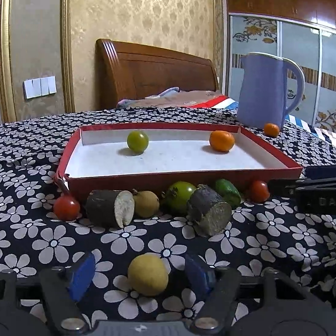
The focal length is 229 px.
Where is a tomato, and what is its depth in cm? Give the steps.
Position in the image: (138, 141)
Endpoints: (127, 135), (147, 148)
Span in the image = √((147 − 127)² + (148 − 135)²) = 24 px
True span ≈ 3.6 cm
Distance = focal length × true span / span in the image = 229 × 3.6 / 24 = 34.4 cm
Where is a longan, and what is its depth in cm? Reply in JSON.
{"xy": [147, 275], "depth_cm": 13.9}
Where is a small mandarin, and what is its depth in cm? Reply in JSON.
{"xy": [271, 129], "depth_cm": 49.4}
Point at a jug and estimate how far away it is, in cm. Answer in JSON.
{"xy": [263, 90], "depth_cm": 52.0}
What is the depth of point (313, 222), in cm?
20.3
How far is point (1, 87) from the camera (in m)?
0.755
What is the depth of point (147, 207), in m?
0.220
